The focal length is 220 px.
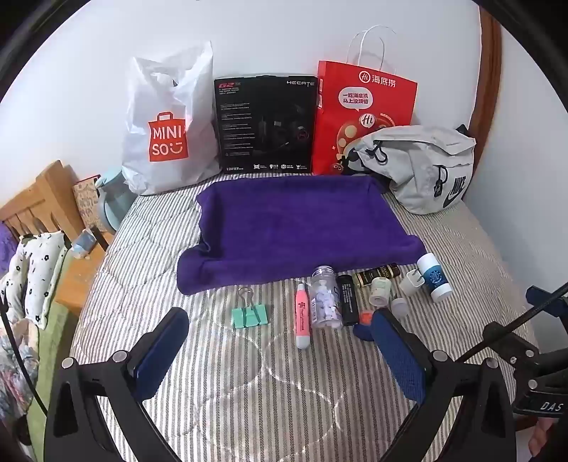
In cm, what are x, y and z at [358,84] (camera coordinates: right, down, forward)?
(15.5, -32.2, 32.6)

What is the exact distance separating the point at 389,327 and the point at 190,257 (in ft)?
0.84

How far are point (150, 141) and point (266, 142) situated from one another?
0.26 m

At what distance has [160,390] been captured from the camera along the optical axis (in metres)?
0.19

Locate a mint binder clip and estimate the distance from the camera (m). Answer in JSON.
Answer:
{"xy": [249, 316], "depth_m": 0.260}

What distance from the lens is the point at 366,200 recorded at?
424 millimetres

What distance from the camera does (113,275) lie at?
1.000 feet

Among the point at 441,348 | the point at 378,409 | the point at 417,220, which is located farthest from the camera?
the point at 417,220

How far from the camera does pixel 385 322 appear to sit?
0.302 feet

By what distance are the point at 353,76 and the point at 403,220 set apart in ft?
1.03

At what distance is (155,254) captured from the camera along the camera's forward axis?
340 mm

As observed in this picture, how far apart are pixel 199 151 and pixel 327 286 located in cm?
37.1

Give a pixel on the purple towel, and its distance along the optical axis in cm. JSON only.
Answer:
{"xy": [294, 227], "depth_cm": 37.4}

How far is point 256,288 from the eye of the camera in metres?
0.30

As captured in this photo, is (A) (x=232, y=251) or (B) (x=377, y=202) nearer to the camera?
(A) (x=232, y=251)

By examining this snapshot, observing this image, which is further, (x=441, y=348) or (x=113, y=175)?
(x=113, y=175)

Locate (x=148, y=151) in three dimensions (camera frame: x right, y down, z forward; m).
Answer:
(-0.277, -0.200, 0.365)

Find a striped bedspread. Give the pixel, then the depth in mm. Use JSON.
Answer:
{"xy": [142, 270], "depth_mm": 317}

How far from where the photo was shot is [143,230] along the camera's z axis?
38.0 centimetres

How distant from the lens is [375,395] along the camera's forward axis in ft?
0.64
